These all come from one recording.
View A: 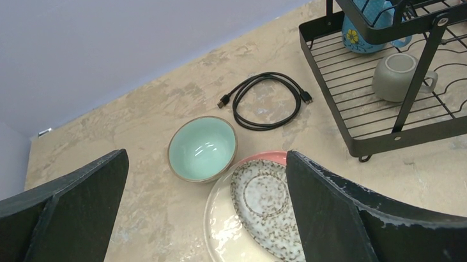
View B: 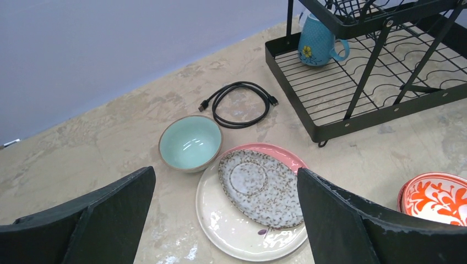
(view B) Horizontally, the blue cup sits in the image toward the right.
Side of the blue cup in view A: right.
